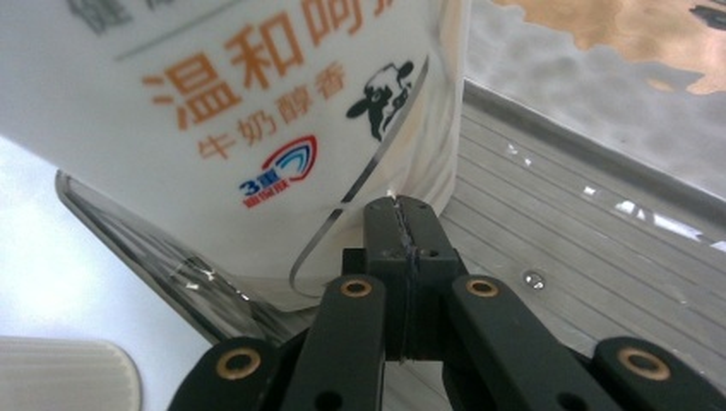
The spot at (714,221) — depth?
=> 150 mm
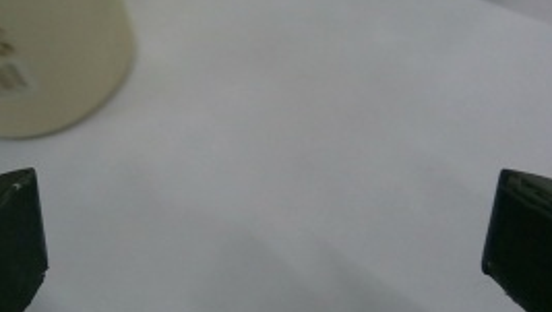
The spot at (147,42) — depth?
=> 184 mm
